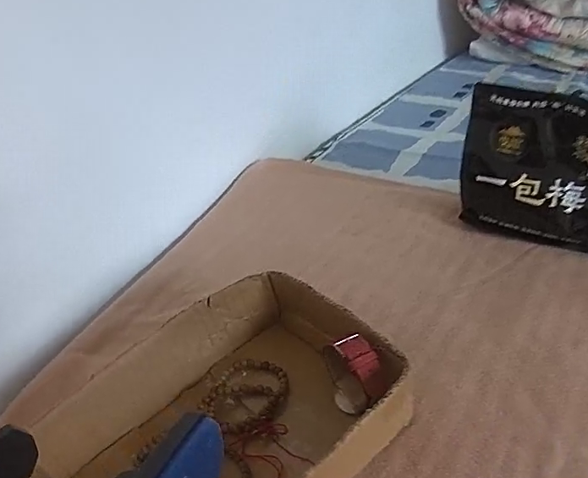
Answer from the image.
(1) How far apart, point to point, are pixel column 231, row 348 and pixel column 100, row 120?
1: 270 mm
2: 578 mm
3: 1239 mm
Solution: 1: 270 mm
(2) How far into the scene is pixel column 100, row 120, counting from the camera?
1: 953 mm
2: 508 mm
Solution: 2: 508 mm
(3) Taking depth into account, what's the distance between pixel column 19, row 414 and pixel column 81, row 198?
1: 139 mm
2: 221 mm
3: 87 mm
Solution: 2: 221 mm
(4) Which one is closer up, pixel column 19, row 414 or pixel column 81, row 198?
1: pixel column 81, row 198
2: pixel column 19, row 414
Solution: 2: pixel column 19, row 414
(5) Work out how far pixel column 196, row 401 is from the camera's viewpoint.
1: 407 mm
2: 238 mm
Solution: 1: 407 mm
